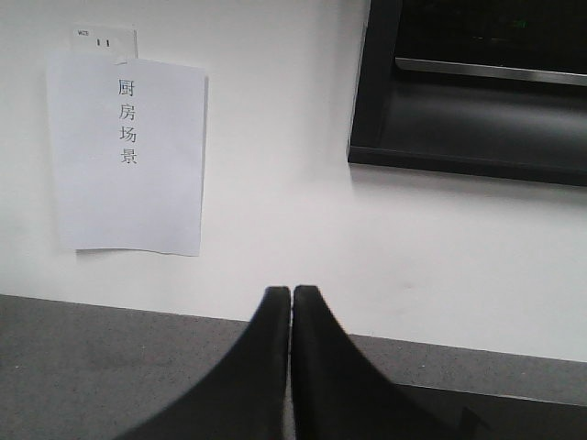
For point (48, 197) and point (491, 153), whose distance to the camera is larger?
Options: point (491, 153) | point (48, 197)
point (48, 197)
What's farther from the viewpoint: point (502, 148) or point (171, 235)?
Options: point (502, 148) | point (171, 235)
point (171, 235)
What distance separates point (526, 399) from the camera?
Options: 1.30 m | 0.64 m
0.64 m
